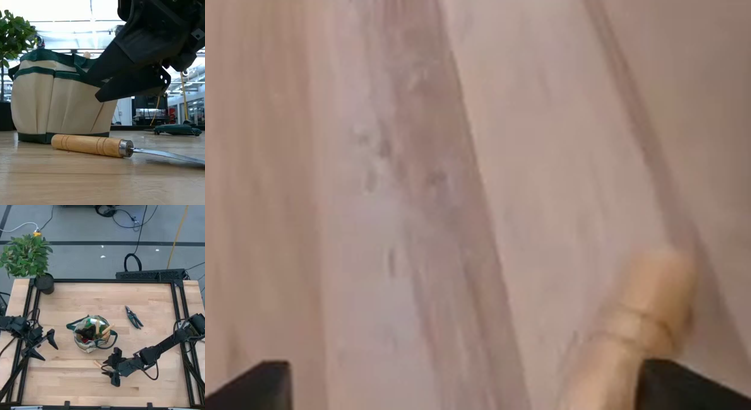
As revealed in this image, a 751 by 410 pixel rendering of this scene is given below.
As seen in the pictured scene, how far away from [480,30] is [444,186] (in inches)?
2.48

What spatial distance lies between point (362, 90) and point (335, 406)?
0.350ft

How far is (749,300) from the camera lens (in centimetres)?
18.3

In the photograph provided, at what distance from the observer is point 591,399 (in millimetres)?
162

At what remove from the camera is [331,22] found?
268mm

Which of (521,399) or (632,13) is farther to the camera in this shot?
(632,13)

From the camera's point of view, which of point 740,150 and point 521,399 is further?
point 740,150

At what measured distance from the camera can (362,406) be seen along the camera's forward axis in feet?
0.594

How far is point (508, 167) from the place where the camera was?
21.8 cm

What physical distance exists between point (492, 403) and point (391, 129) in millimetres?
94

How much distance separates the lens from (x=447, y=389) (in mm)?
181

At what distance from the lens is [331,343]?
0.193 m

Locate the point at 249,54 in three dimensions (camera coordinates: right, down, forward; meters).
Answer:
(-0.080, -0.053, 0.267)

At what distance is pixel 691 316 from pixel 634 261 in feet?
0.060

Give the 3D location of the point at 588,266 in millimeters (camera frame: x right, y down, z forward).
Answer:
(27, 15, 195)

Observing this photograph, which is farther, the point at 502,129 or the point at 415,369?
the point at 502,129

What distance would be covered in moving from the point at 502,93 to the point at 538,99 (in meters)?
0.012

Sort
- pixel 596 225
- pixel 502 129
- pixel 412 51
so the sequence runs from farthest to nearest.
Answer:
pixel 412 51 > pixel 502 129 > pixel 596 225

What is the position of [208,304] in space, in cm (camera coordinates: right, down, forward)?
(-7.5, 2.8, 20.6)

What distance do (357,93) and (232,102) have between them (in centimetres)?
4.4

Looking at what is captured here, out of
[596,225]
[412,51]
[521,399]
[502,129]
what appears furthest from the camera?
[412,51]

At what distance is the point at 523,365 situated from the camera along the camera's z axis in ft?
0.596

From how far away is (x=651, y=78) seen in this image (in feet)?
0.753
